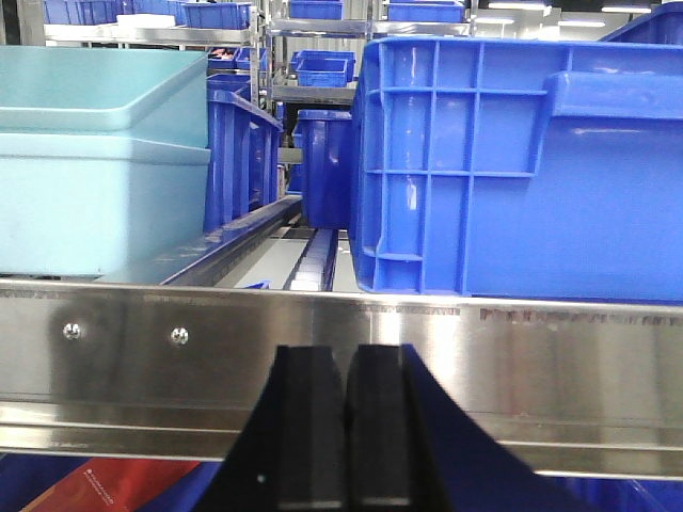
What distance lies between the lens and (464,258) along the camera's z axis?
1.126 feet

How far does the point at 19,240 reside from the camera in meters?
0.380

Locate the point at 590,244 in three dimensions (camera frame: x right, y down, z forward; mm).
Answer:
(163, 4, 348)

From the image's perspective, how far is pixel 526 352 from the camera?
288mm

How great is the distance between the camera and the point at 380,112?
1.108 ft

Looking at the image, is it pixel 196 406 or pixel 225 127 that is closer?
pixel 196 406

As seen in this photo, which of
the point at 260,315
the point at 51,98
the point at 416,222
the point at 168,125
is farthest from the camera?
the point at 51,98

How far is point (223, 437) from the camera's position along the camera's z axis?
29.9 centimetres

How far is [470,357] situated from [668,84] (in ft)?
0.657

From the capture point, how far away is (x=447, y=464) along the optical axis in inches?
2.88

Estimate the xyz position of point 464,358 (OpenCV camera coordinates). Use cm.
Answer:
(6.7, 6.6, 28.8)

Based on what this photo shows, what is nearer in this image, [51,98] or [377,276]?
[377,276]

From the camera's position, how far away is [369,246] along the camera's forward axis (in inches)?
14.22

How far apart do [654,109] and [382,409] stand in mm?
305

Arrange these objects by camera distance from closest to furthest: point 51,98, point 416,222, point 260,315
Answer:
point 260,315, point 416,222, point 51,98

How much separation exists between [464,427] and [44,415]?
0.943ft

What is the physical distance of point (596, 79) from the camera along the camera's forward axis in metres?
0.311

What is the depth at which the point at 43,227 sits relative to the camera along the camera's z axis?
37.9 centimetres

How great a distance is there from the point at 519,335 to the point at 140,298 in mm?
203

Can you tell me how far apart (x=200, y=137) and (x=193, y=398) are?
1.130ft

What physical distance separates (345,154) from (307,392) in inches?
28.39

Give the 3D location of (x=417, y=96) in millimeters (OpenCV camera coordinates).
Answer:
(47, -88, 325)

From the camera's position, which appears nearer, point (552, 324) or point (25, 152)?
point (552, 324)
